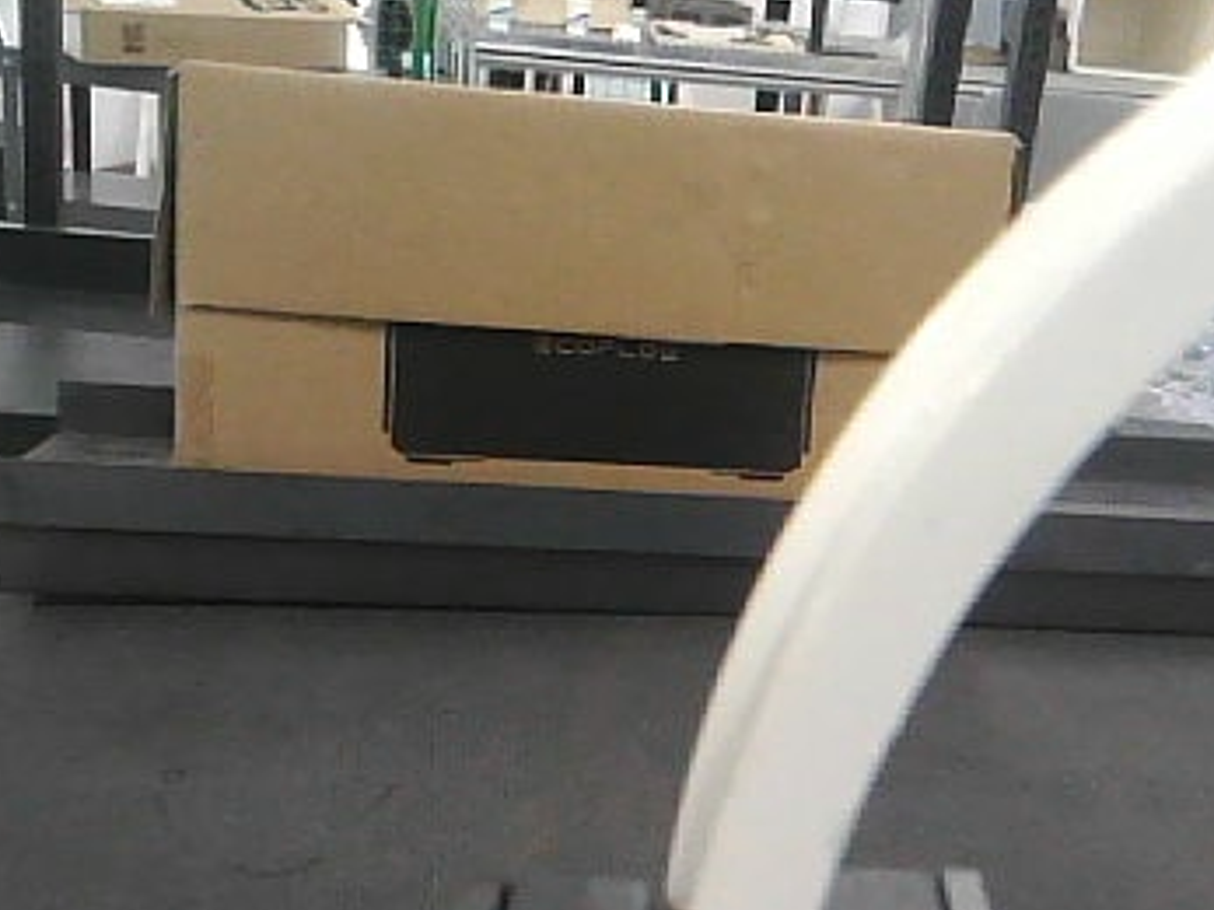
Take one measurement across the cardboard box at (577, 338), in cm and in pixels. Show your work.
Real size ≈ 21.4 cm
Edges: (567, 483), (595, 102)
Apparent size = √((595 − 567)² + (483 − 102)²) = 382 px
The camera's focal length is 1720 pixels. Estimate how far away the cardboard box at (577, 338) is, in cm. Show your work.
Distance = focal length × real size ÷ apparent size = 1720 × 21.4 ÷ 382 = 96.4 cm
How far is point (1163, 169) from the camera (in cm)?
8.2
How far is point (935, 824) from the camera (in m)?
0.81
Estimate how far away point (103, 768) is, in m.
0.79
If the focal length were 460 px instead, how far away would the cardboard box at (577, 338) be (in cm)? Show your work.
Distance = focal length × real size ÷ apparent size = 460 × 21.4 ÷ 382 = 25.8 cm
